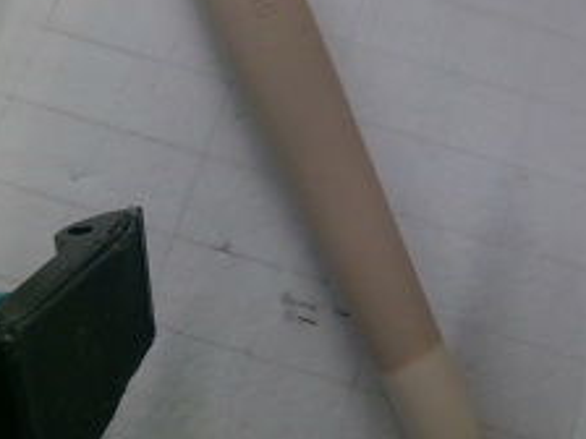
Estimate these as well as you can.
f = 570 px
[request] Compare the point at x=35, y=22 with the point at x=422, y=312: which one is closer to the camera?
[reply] point at x=422, y=312
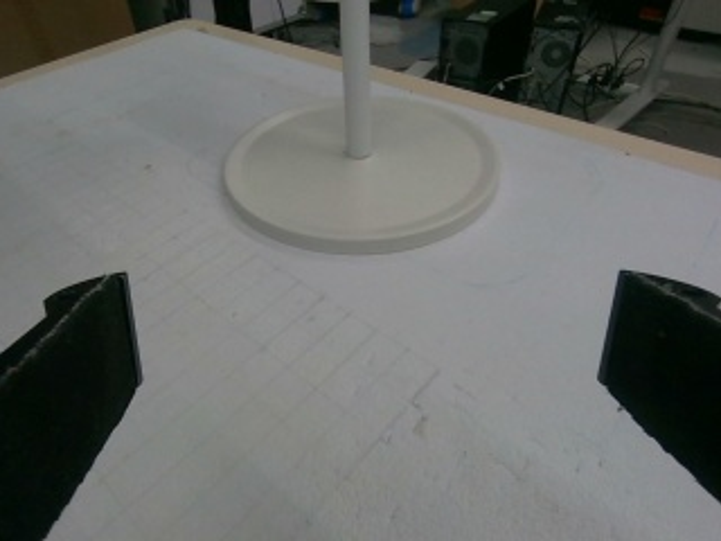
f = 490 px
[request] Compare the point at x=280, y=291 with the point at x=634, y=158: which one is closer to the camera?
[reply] point at x=280, y=291
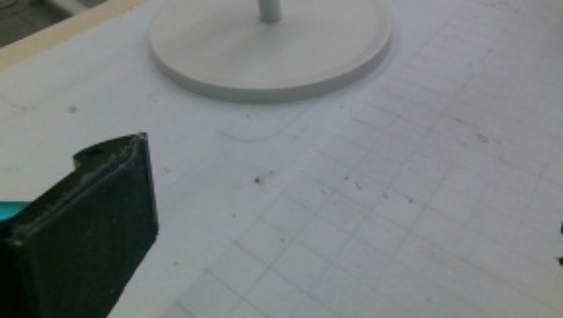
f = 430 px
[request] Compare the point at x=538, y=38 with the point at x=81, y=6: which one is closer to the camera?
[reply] point at x=538, y=38
